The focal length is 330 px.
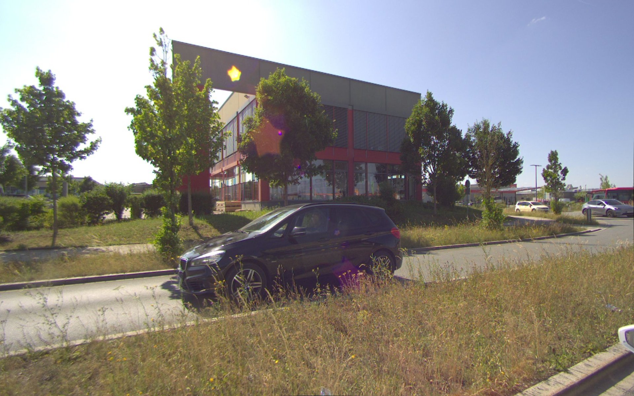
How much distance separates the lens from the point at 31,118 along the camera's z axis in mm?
12029

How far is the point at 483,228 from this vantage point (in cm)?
1467

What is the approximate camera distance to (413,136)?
24.1 metres

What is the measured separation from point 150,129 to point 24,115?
7.25m

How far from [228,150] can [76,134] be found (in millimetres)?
19662

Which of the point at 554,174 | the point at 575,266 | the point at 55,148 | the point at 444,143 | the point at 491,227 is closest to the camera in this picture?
the point at 575,266

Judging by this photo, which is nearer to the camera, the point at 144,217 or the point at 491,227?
the point at 491,227

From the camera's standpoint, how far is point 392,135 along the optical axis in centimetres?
3157

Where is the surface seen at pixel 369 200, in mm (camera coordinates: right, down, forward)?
(2961, 0, 19436)

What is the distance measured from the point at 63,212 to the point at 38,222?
1055mm

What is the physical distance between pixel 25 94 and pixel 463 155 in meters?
29.7

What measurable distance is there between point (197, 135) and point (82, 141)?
4.76 m

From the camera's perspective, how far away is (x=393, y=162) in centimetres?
3176

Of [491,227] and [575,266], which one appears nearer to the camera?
[575,266]

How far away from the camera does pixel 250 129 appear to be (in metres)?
17.3

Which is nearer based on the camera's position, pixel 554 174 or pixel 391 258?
pixel 391 258

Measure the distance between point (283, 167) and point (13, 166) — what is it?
29.8m

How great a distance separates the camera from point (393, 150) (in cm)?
3177

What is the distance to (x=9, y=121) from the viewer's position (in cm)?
1203

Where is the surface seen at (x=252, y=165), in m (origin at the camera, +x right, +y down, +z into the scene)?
(-3.63, -1.79, 17.60)

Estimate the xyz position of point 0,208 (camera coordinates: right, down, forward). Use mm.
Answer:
(-12257, 284, 12481)

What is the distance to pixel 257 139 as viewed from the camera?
53.5ft

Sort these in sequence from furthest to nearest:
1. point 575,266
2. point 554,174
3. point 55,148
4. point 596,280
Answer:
point 554,174 > point 55,148 > point 575,266 > point 596,280
